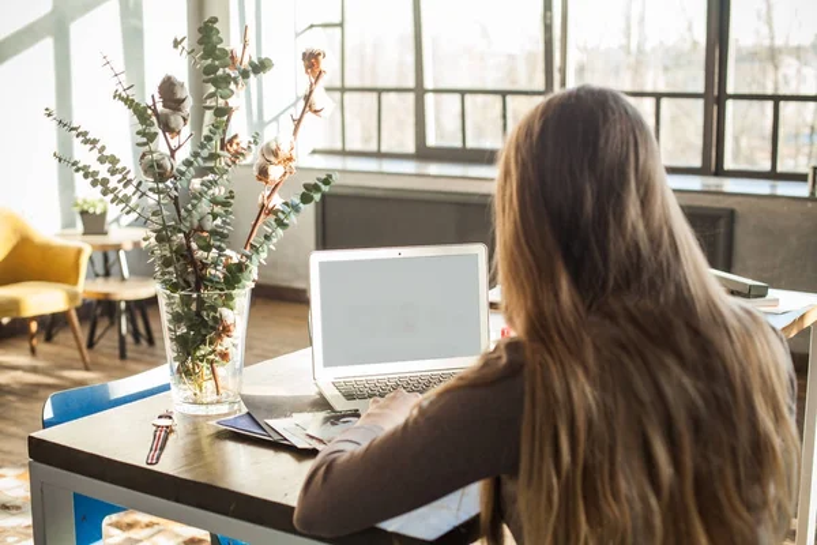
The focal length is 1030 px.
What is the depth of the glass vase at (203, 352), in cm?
166.7
